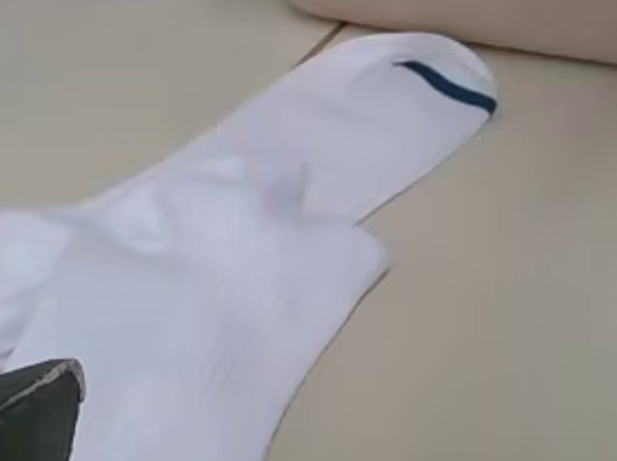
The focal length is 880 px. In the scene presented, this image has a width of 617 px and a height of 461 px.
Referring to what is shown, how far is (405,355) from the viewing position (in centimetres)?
25.2

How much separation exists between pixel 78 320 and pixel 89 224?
4.6cm

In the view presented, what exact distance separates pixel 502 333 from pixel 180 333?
9.6 centimetres

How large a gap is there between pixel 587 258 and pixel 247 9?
221mm

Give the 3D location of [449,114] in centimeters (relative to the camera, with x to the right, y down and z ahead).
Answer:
(5.4, -4.4, 33.9)

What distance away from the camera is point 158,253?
0.966 ft

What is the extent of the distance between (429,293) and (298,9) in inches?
7.78

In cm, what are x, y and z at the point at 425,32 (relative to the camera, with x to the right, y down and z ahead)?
(5.0, -8.5, 38.7)

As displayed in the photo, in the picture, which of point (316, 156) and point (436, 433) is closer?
point (436, 433)

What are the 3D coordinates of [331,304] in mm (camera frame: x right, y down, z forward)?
(7, 23, 270)

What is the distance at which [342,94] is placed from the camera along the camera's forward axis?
35.7 cm

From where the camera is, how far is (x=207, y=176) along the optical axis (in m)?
0.32

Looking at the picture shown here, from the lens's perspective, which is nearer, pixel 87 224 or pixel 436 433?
pixel 436 433

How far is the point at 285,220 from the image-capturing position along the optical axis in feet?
0.99

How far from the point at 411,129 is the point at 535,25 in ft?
0.24

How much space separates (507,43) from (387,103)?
0.201 ft

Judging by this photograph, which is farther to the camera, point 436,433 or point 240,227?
point 240,227

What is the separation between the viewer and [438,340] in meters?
0.26

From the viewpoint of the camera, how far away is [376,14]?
1.282 ft

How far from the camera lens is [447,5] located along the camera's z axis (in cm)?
37.1

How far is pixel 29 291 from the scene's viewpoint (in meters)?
0.29
